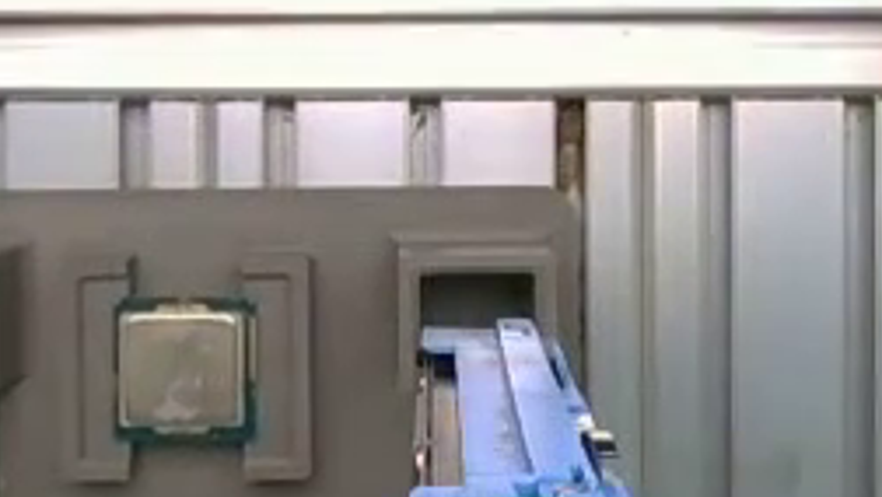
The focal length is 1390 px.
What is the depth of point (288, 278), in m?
0.365
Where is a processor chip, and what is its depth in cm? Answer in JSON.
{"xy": [183, 348], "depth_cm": 35.9}
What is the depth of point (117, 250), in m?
0.369
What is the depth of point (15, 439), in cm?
37.0
